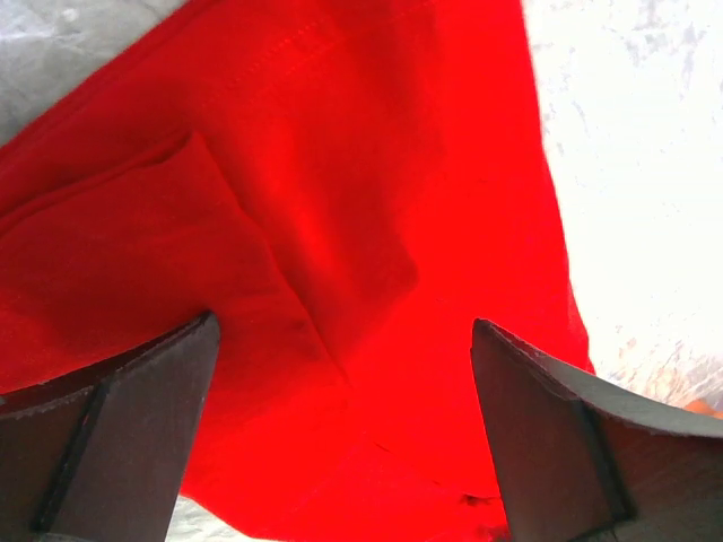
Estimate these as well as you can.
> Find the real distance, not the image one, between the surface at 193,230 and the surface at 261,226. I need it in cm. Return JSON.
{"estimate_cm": 2.0}
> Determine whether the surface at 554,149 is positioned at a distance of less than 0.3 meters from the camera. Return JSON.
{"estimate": true}
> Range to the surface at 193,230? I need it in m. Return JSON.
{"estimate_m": 0.125}
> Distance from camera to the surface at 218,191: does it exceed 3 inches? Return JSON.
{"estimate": true}
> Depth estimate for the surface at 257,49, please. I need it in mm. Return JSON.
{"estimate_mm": 108}
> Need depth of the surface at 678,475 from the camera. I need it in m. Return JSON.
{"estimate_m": 0.052}
